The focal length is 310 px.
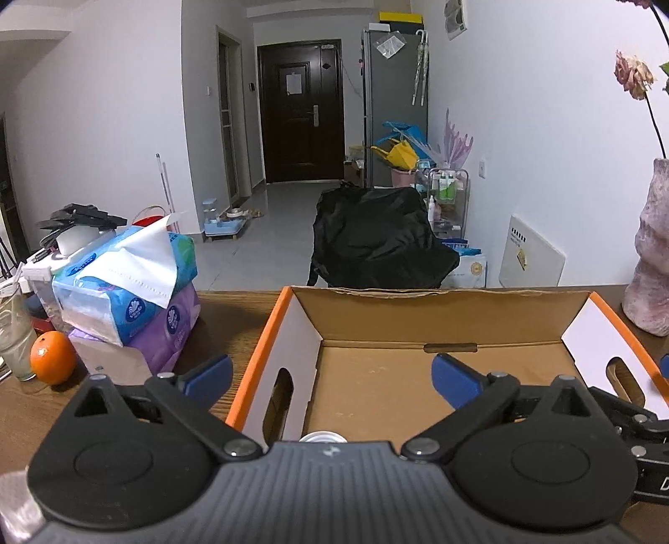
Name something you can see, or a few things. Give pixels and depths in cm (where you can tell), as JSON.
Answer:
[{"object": "black bag", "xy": [376, 239], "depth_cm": 131.7}, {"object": "open cardboard box", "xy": [418, 318], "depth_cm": 28.7}, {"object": "glass", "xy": [15, 335]}]

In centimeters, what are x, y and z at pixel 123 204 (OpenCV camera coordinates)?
(-186.5, -67.1, 228.1)

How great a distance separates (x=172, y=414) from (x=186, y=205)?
263.6 cm

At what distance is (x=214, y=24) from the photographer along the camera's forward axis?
2.148 m

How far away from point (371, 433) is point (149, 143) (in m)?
2.683

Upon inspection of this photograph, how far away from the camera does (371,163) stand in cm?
262.8

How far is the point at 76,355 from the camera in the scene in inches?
10.38

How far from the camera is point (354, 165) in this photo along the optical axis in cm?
375.0

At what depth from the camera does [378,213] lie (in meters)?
1.309

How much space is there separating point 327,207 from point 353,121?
3292 millimetres

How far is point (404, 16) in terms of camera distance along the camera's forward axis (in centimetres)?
201.6

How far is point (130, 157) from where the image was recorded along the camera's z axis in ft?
6.874

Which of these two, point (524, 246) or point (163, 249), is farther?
point (524, 246)

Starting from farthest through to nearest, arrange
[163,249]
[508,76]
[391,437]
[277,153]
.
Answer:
1. [277,153]
2. [508,76]
3. [163,249]
4. [391,437]

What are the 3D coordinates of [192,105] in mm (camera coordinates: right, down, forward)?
(-1162, -1437, 2107)

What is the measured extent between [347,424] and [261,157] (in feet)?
14.773

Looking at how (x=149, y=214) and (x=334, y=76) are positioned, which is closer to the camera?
(x=149, y=214)

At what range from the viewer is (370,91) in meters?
2.299
